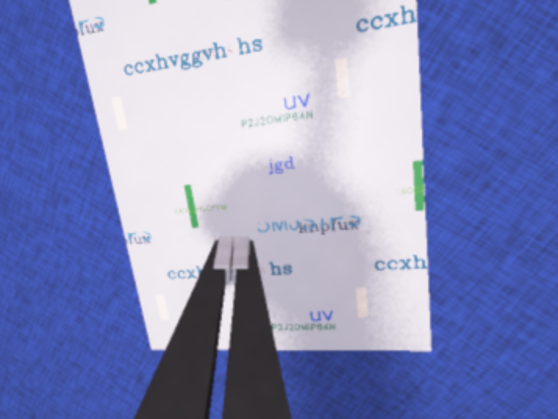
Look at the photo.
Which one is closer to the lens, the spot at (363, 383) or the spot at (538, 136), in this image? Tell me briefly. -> The spot at (538, 136) is nearer.
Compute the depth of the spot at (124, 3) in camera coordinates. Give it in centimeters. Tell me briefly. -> Looks like 17.8 cm.
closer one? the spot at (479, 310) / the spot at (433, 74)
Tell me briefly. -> The spot at (433, 74), I think.
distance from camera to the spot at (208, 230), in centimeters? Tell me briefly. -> It's roughly 22.2 cm from the lens.
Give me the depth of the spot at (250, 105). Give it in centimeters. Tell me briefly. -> It's about 19.1 cm away.
